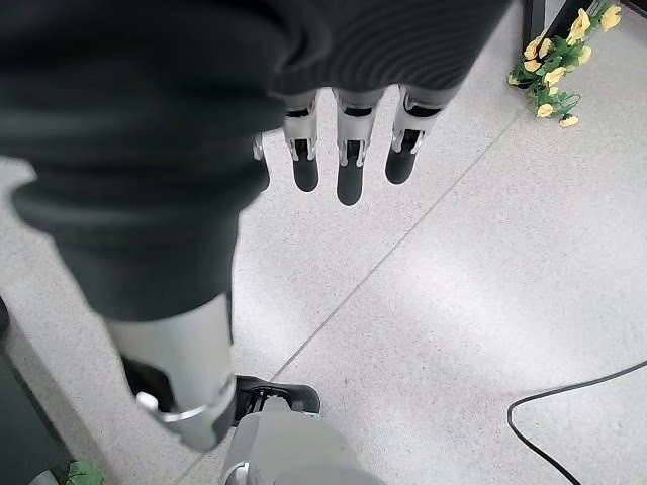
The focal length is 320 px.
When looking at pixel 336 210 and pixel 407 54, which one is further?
pixel 336 210

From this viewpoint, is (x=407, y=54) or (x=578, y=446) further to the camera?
(x=578, y=446)

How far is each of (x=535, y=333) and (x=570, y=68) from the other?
1.555 ft

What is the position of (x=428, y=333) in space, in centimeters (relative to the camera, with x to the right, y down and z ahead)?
(20.0, 12.7, 53.6)

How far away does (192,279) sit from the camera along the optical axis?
0.219 ft

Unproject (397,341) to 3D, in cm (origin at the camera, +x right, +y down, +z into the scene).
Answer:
(15.0, 14.0, 53.6)

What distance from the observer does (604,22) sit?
502 mm

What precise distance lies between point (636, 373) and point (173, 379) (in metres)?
0.704

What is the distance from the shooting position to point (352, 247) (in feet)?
1.936

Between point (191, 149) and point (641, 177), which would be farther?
point (641, 177)

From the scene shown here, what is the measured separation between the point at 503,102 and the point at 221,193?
31.14 inches

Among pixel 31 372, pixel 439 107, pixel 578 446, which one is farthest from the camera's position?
pixel 31 372

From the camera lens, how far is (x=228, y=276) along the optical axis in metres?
0.075

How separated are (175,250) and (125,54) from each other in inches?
1.26

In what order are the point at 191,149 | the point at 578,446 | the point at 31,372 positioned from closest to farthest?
the point at 191,149 < the point at 578,446 < the point at 31,372

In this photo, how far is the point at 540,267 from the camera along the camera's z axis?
0.555m

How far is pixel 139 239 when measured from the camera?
0.058 meters

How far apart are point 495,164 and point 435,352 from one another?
0.380m

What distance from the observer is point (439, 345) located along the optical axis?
53.0 centimetres

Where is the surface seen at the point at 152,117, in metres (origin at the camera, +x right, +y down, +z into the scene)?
(-0.023, -0.021, 0.048)

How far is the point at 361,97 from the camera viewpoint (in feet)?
0.391

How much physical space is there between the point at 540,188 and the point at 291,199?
0.466 m

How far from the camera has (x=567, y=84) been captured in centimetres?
66.1
